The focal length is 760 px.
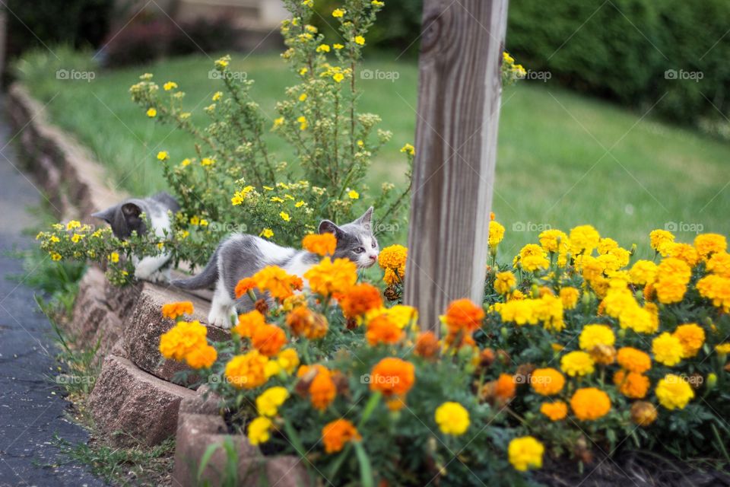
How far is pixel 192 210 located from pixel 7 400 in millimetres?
1401

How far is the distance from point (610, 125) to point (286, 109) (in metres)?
8.06

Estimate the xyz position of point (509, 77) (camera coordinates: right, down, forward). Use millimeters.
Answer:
(673, -772, 3549)

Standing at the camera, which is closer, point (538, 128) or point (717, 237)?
point (717, 237)

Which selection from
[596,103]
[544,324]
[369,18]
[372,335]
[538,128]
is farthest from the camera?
[596,103]

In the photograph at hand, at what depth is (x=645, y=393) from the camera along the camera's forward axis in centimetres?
244

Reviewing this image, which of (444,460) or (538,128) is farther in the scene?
(538,128)

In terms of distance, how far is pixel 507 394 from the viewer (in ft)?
7.27

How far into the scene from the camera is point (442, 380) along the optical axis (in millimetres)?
2199

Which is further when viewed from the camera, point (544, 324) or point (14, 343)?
point (14, 343)

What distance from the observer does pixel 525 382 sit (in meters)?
2.48

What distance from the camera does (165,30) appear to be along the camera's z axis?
12.1m

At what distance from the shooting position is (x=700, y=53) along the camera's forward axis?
13.4 m

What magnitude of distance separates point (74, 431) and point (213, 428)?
100cm

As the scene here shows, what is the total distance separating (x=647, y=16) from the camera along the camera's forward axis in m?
12.7

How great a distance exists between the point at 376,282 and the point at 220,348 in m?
0.92

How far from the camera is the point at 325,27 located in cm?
1162

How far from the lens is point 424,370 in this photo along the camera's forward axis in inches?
87.7

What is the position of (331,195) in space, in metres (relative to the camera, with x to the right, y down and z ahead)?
(-0.18, -0.26, 4.15)

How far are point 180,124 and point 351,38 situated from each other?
1149 mm

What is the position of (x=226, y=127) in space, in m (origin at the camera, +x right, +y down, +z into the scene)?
(-0.75, -0.63, 4.16)

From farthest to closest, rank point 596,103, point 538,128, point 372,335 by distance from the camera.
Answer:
point 596,103
point 538,128
point 372,335

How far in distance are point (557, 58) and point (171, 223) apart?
31.6 feet
